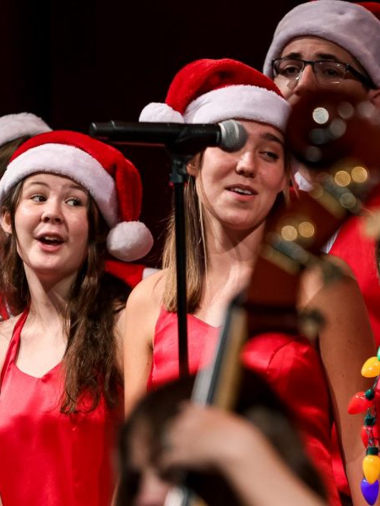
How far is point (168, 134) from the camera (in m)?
6.160
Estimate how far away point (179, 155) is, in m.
6.160
